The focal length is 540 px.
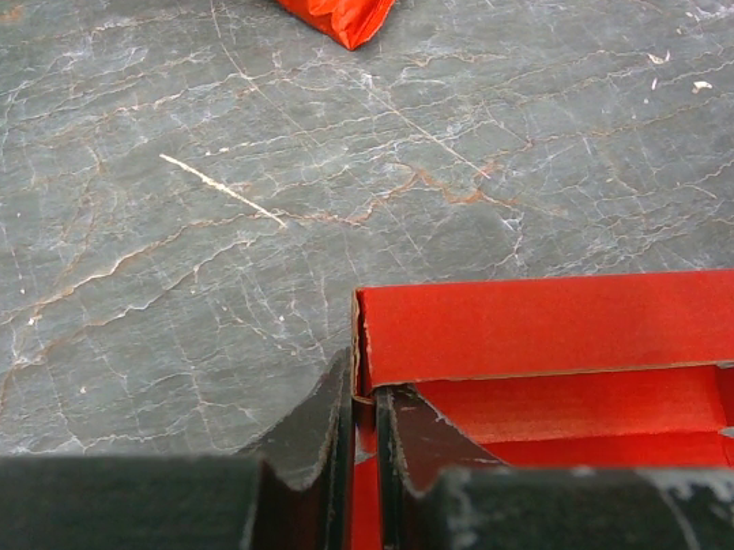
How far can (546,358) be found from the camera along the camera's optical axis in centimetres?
10.7

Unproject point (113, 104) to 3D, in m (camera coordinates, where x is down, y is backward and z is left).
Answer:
(-0.080, -0.253, 0.118)

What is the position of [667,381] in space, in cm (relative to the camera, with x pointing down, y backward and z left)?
(3.5, -17.2, -9.9)

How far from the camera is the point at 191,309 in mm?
202

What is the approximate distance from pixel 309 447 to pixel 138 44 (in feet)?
0.851

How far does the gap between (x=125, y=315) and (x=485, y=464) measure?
0.550ft

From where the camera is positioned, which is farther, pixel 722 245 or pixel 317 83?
pixel 317 83

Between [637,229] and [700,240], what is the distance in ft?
0.083

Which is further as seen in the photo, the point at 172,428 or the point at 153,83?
the point at 153,83

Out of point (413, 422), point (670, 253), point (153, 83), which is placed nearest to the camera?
point (413, 422)

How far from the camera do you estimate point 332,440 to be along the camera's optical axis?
3.58 inches

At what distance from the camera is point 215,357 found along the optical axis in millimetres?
193

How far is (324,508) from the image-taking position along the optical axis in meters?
0.078

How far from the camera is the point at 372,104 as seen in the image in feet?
0.823

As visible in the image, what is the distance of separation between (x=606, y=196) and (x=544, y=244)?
38 millimetres

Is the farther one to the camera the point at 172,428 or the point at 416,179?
the point at 416,179

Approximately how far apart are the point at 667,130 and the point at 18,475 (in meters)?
0.275

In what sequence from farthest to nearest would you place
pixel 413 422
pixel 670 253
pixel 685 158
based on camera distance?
pixel 685 158, pixel 670 253, pixel 413 422

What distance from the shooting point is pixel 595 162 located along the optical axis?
0.234m

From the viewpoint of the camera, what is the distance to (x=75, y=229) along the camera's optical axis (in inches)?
8.66

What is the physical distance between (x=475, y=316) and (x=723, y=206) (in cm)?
17.3

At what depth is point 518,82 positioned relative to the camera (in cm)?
25.7

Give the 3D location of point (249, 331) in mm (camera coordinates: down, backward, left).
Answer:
(21, -198, 43)
